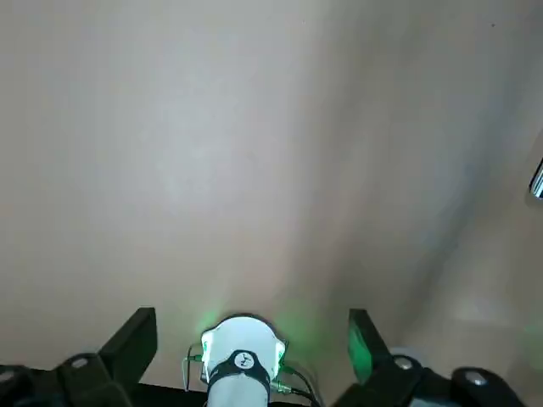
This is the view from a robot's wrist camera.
Out of the surface at [519, 66] and the surface at [452, 272], which one is the farther away? the surface at [452, 272]
Give the 3D distance separating the surface at [458, 40] and the surface at [262, 259]. 0.514 m
Find the depth of the surface at [387, 331]. 0.744 m
Say the depth of the surface at [97, 120]. 0.569 m
Guess how far the surface at [262, 259] is from the lens. 0.672 m
What distance separates the surface at [503, 343] from the surface at [97, 120]? 0.982 m
Say which is nearer to the lens: the surface at [458, 40] or the surface at [503, 343]. the surface at [458, 40]
